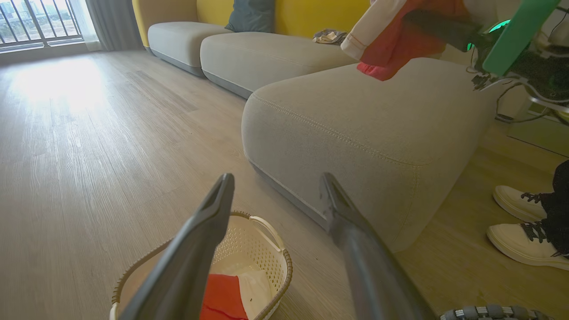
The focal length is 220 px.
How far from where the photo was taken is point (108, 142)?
1016mm

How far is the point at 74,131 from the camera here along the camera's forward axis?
1.087m

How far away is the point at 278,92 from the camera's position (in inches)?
24.24

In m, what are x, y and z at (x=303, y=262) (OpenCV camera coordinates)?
(0.054, 0.287, 0.575)

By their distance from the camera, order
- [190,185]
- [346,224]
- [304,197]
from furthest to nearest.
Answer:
[190,185]
[304,197]
[346,224]

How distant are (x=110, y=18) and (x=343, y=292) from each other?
3.704 meters

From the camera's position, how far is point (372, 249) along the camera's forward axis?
67mm

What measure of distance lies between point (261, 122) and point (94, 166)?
762 mm

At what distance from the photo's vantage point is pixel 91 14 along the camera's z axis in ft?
8.141

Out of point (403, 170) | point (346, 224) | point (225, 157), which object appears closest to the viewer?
point (346, 224)

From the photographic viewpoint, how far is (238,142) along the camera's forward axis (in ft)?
3.436

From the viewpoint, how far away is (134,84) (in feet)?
5.494

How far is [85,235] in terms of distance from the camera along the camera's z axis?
2.019ft

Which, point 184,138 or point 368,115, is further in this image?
point 184,138

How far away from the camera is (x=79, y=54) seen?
8.478ft

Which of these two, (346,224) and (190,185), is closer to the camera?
(346,224)

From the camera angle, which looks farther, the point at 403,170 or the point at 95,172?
the point at 95,172

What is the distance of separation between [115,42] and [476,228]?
12.665 feet

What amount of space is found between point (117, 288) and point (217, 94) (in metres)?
1.363

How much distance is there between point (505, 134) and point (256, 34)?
168.9 cm

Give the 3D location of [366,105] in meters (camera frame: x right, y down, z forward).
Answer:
(0.199, -0.116, 0.518)

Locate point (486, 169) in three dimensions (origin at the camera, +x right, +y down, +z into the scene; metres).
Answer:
(0.921, 0.072, 0.951)

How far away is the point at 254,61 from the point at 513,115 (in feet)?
5.050
